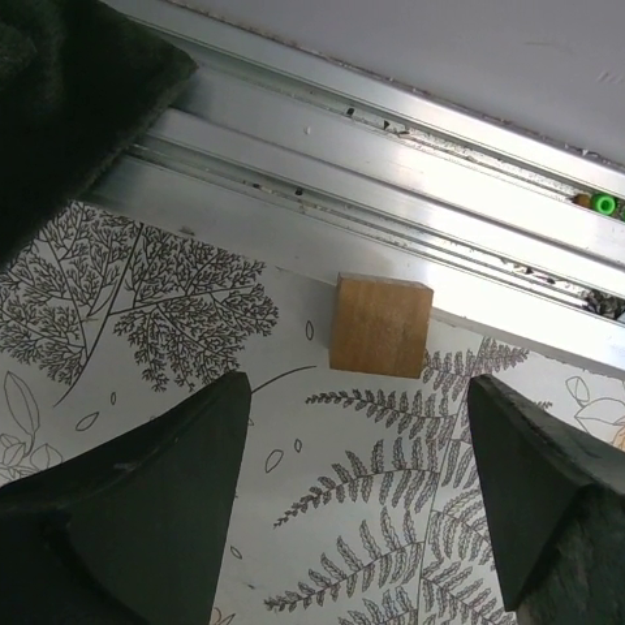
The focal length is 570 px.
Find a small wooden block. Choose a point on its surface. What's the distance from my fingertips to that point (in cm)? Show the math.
Where the fingertips would meet: at (357, 388), depth ~ 14.9 cm
Small wooden block: at (384, 306), depth ~ 15.1 cm
Ahead = object depth - fingertip depth = 15.1 - 14.9 = 0.2 cm
Right of the fingertips ~ 0.7 cm
Down from the fingertips ~ -2.2 cm
Distance = sqrt(ahead**2 + right**2 + down**2) = sqrt(0.2**2 + 0.7**2 + (-2.2)**2) = 2.3 cm
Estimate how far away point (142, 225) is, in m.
0.169
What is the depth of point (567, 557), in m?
0.081
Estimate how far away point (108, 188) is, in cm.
18.3
